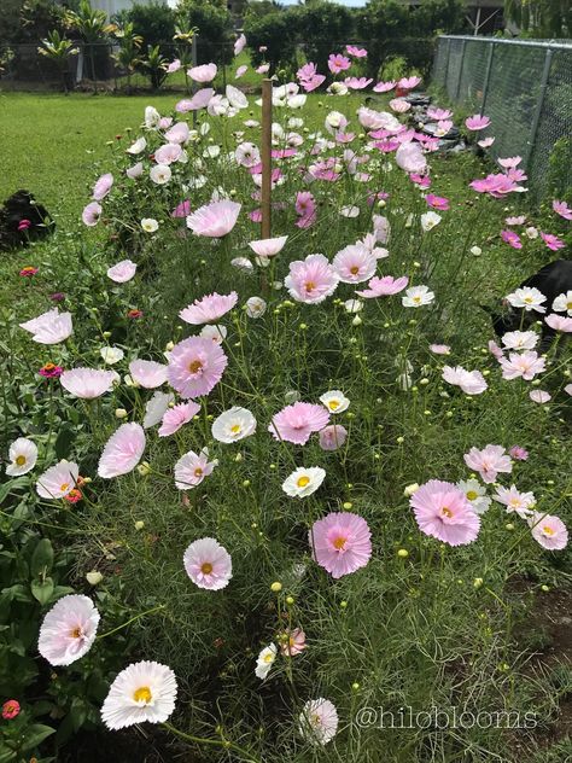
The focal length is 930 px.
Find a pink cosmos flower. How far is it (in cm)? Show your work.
Location: (444, 513)
Edge pixels: (418, 489), (474, 539)
Span in the image = √((474 − 418)² + (539 − 489)²) = 75 px
Real span ≈ 7.3 cm
Distance = focal length × real span ÷ span in the image = 930 × 7.3 ÷ 75 = 90.5 cm
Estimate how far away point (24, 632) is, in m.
1.01
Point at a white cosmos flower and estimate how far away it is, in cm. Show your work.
Location: (140, 695)
Edge pixels: (103, 720), (174, 674)
Span in the image = √((174 − 103)² + (720 − 674)²) = 85 px
Real span ≈ 7.8 cm
Distance = focal length × real span ÷ span in the image = 930 × 7.8 ÷ 85 = 85.3 cm
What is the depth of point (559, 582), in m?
1.19
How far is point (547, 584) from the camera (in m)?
1.18
